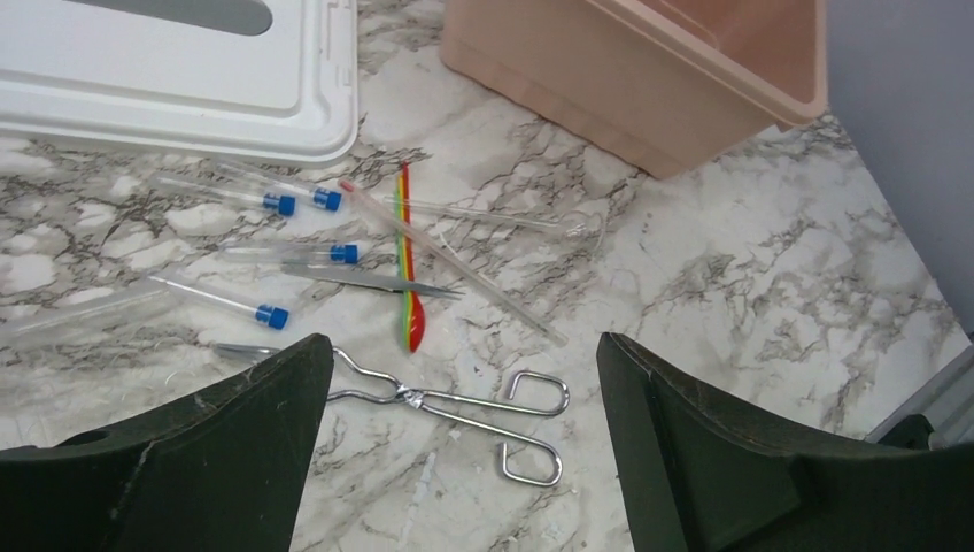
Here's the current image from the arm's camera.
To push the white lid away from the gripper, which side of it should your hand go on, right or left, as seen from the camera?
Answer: right
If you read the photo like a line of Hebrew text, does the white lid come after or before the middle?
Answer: after
